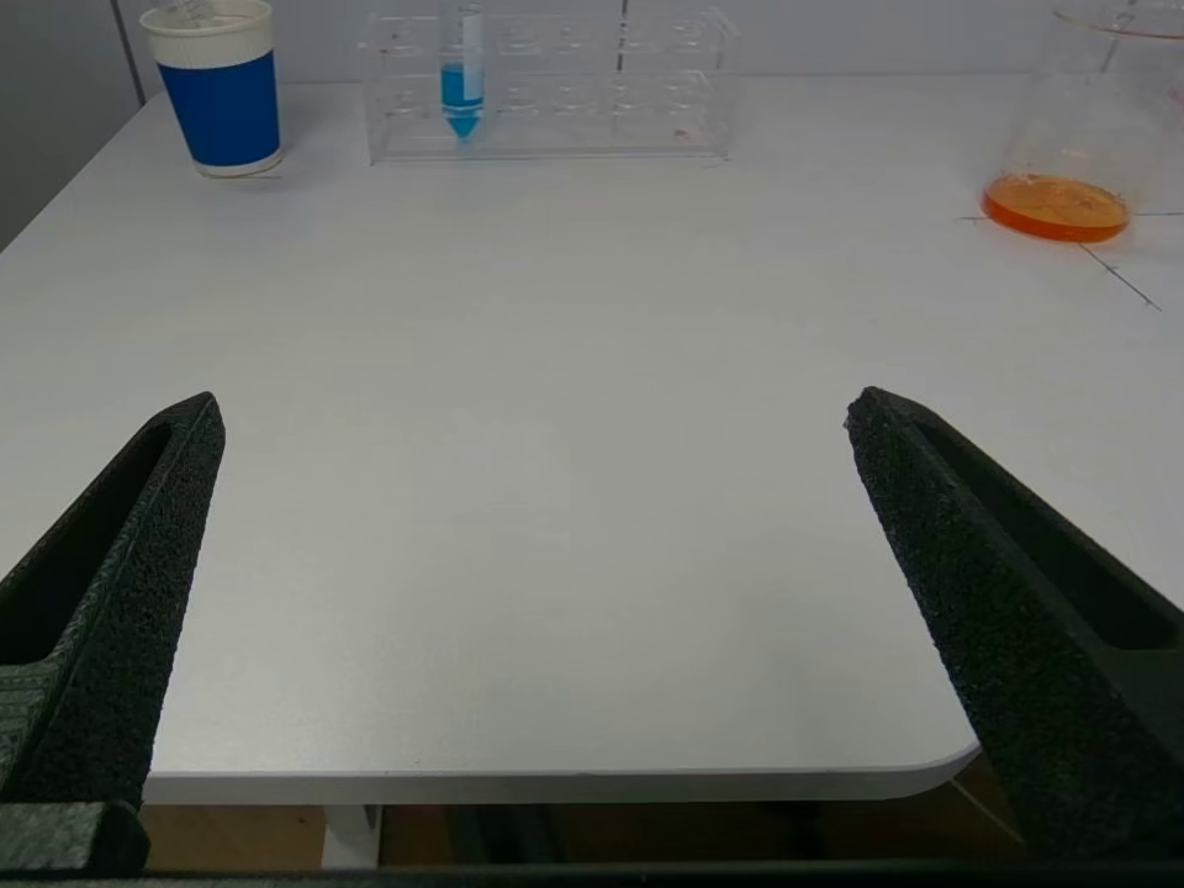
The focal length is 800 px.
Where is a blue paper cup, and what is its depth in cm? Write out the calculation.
Location: (213, 57)
Edges: (169, 92), (274, 84)
Span in pixels = √((274 − 169)² + (92 − 84)²) = 105 px
Actual span ≈ 6.3 cm
Depth = focal length × actual span / span in pixels = 800 × 6.3 / 105 = 48.0 cm
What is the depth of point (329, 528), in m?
0.289
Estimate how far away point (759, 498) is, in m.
0.293
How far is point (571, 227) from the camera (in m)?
0.456
